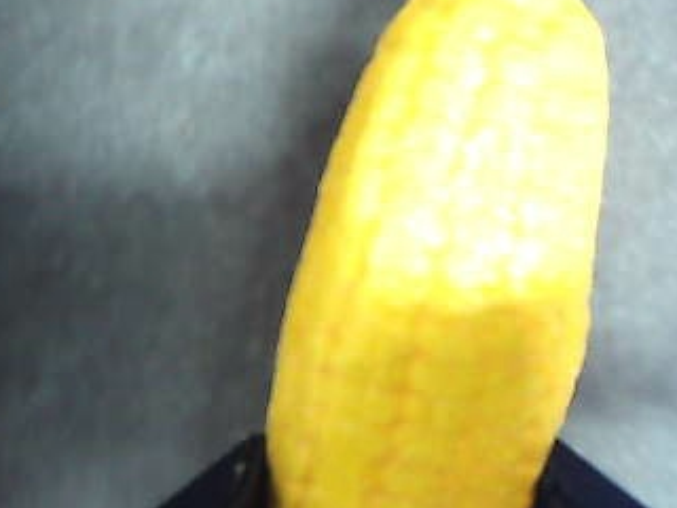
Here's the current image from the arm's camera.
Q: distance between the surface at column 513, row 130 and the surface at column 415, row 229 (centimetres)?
The distance is about 1.5 centimetres.
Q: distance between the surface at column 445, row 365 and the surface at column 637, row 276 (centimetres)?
The distance is about 5.6 centimetres.
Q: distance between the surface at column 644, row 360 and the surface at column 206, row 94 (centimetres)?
The distance is about 7.9 centimetres.
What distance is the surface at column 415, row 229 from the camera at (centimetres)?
Its depth is about 10.0 centimetres.
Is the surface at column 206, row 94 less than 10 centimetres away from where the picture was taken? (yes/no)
no
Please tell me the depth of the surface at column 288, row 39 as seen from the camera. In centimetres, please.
Its depth is about 14.4 centimetres.
